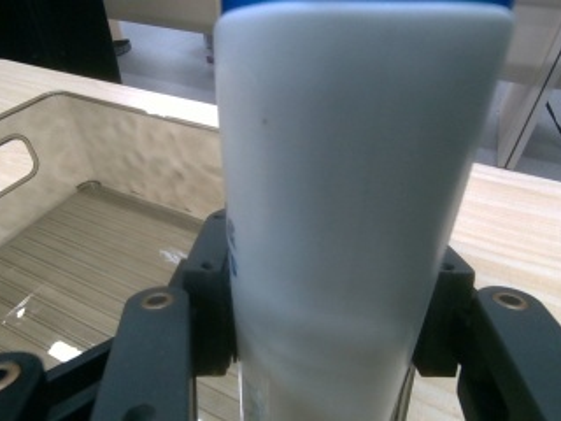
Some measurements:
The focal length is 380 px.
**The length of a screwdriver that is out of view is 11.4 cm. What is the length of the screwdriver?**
The screwdriver is 11.4 cm long.

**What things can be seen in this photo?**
A white bottle with a blue top, dark gripper fingers, a clear brownish tray with a handle, and a light wooden table are in view.

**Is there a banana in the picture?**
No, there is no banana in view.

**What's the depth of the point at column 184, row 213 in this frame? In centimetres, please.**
The range from the camera to the point at column 184, row 213 is 27.8 cm.

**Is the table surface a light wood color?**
Yes, it is.

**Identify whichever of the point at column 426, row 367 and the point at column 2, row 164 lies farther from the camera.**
Comparing the point at column 2, row 164 and the point at column 426, row 367, the more distant object is the point at column 2, row 164.

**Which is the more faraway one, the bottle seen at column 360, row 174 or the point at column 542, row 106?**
Of the pair the bottle seen at column 360, row 174 and the point at column 542, row 106, the one farther out is the point at column 542, row 106.

